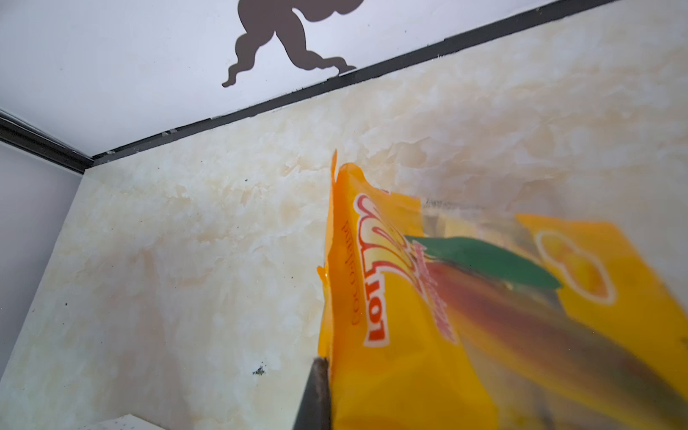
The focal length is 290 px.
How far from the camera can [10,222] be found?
20.05 inches

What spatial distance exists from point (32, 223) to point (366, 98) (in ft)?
2.288

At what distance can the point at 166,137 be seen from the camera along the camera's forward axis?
49.4cm

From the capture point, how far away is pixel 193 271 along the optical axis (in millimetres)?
340

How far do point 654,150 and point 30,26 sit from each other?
0.650 metres

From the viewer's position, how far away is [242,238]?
325 millimetres

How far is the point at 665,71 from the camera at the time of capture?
8.27 inches

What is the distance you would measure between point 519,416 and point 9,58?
70.6cm

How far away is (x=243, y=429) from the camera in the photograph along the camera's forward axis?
249 millimetres

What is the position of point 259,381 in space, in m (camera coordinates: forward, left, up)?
(0.258, 0.077, -0.142)

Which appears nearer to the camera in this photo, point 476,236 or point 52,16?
point 476,236

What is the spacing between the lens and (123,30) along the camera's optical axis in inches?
13.42

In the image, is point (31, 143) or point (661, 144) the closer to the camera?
point (661, 144)

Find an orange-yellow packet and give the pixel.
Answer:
(396, 321)

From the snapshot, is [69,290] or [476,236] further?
[69,290]

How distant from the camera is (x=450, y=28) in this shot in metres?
0.313

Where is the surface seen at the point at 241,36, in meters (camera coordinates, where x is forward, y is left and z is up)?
(0.341, 0.127, 0.206)

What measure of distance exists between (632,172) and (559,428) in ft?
0.518
